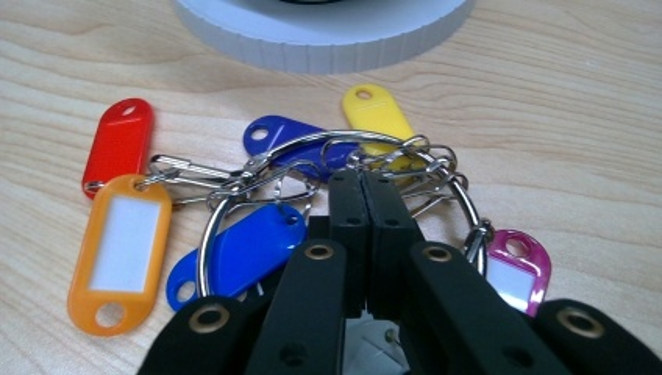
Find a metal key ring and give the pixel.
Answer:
(208, 235)

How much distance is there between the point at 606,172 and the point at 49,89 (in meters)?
0.229

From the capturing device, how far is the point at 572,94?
144 mm

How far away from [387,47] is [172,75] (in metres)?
0.095

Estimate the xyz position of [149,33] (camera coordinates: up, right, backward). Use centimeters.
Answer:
(7.4, -8.7, -16.2)

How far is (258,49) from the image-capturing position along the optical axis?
0.143 m

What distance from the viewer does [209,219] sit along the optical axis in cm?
11.5

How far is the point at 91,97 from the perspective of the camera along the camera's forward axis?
0.471 feet

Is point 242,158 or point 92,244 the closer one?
point 92,244

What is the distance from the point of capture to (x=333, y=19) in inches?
5.69

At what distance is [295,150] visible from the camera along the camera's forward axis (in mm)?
129

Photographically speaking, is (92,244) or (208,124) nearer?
(92,244)

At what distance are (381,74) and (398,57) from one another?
1.1cm

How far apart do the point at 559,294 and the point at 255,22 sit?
0.153m

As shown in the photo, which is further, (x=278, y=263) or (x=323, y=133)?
(x=323, y=133)

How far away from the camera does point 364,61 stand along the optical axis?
0.477 ft

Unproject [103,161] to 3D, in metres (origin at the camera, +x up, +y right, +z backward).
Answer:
(0.009, -0.082, -0.122)

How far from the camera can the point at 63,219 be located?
4.64 inches
